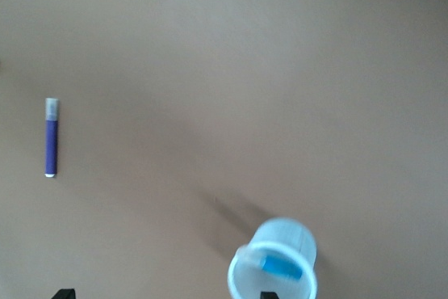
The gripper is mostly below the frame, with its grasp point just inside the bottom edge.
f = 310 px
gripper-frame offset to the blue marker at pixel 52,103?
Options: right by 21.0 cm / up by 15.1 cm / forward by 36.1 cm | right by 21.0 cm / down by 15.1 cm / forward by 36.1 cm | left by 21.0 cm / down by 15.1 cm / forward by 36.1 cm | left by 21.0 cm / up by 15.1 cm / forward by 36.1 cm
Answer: left by 21.0 cm / up by 15.1 cm / forward by 36.1 cm
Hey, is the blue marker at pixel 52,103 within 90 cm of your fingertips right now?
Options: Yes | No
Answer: Yes
